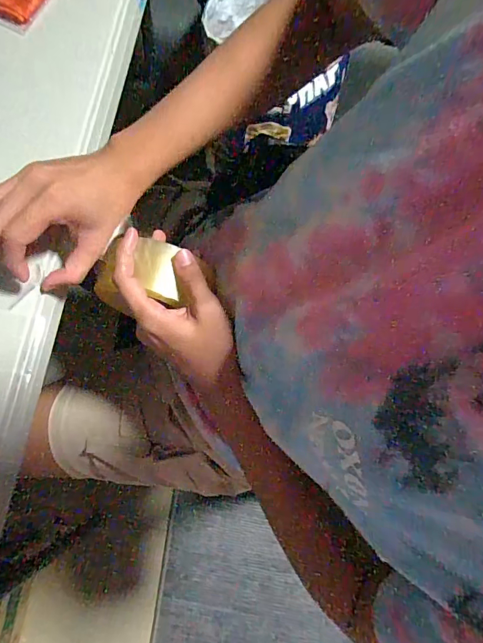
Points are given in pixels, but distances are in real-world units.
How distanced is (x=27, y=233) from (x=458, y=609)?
34.6 cm

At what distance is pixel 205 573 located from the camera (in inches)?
37.00

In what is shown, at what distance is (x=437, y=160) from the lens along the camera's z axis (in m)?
0.201

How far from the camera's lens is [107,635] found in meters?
0.985

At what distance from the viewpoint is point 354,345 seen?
0.236 metres

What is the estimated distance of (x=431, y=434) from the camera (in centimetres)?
19.9

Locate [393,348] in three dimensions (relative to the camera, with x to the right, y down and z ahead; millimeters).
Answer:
(74, 15, 217)

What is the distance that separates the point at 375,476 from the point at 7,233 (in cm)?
30.3

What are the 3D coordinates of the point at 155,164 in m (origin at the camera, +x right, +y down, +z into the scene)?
(-0.083, -0.142, 0.371)

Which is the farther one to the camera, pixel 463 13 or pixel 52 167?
pixel 52 167

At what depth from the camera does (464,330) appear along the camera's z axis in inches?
7.56

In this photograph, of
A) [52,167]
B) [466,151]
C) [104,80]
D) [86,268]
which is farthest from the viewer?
[104,80]

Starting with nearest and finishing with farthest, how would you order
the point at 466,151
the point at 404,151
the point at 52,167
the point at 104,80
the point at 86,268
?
1. the point at 466,151
2. the point at 404,151
3. the point at 52,167
4. the point at 86,268
5. the point at 104,80

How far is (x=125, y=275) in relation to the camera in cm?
33.2

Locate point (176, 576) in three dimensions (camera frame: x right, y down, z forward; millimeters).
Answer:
(-161, 601, 924)

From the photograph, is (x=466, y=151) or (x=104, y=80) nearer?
(x=466, y=151)

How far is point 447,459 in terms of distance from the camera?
0.193 metres

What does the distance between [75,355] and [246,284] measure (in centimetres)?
27.8

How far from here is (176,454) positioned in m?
0.484

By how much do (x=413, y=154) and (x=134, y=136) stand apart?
9.91 inches

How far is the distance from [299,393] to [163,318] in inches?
5.13

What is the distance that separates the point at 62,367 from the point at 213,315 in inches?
10.66
